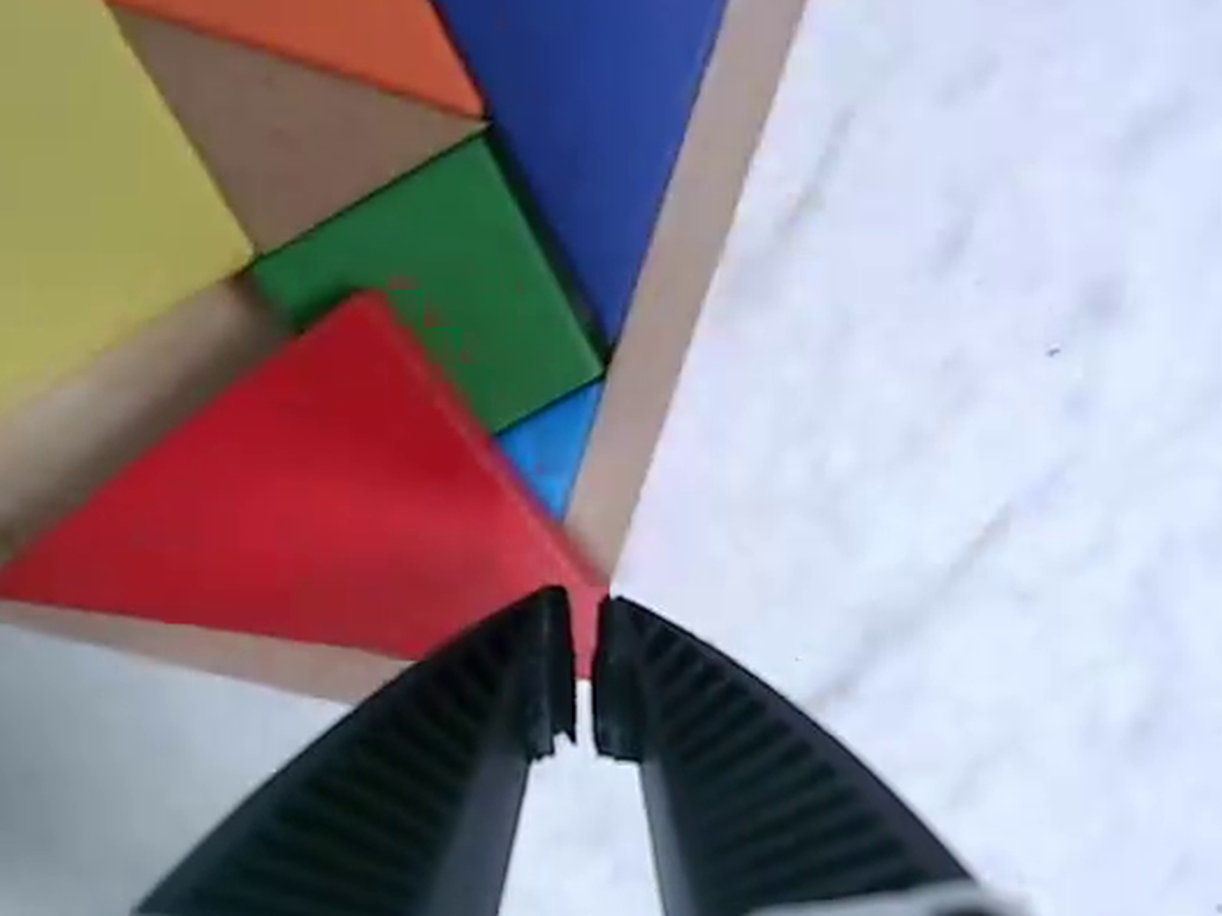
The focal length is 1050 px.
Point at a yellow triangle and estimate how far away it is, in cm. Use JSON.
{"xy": [8, 223], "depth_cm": 13.7}
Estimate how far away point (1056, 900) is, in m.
0.185
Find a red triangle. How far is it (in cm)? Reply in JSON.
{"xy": [311, 511], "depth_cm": 15.2}
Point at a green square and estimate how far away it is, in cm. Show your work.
Position in the image: (437, 277)
Edges: (364, 201), (495, 433)
Apparent size = √((495 - 364)² + (433 - 201)²) = 266 px
Actual size ≈ 3.7 cm
Depth = focal length · actual size / apparent size = 1050 · 3.7 / 266 = 14.6 cm
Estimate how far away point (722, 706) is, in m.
0.107
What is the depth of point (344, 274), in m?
0.145
